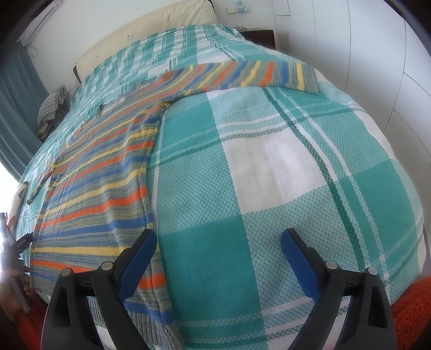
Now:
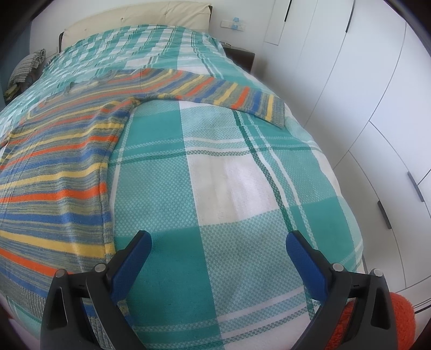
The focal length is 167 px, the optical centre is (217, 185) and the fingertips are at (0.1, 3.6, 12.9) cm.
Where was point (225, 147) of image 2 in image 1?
[261, 126]
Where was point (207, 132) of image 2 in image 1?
[240, 115]
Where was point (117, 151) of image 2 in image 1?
[154, 154]
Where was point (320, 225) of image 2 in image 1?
[375, 197]
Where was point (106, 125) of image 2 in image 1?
[140, 133]
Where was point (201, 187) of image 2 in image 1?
[240, 173]
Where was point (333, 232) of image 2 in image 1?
[390, 203]
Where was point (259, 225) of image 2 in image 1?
[305, 206]
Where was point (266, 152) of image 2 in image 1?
[305, 122]
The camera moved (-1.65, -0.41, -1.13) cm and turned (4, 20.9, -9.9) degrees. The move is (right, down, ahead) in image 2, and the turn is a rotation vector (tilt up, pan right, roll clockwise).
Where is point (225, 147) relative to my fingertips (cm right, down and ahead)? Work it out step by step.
Match in image 1: (261, 126)
Lens distortion: too large to triangulate
Estimated depth ≈ 18.9 cm
Right of the camera = (x - centre x) × depth / focal length = (225 - 217) × 18.9 / 167 = 0.9 cm
Down from the camera = (y - centre y) × depth / focal length = (147 - 185) × 18.9 / 167 = -4.3 cm
From the fingertips = (right, down, depth) - fingertips = (0.9, -4.3, 18.9) - (0.1, 3.6, 12.9) = (0.8, -7.9, 6.0) cm
If I closed now, would that point be between the fingertips? no
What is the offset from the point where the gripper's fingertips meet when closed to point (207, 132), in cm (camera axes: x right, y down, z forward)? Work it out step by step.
Match in image 1: (240, 115)
Lens distortion: too large to triangulate
Estimated depth ≈ 19.9 cm
Right of the camera ≈ -1.2 cm
Down from the camera ≈ -6.5 cm
From the fingertips = (right, down, depth) - fingertips = (-1.2, -6.5, 19.9) - (0.1, 3.6, 12.9) = (-1.3, -10.1, 7.0) cm
If I closed now, would that point be between the fingertips? no
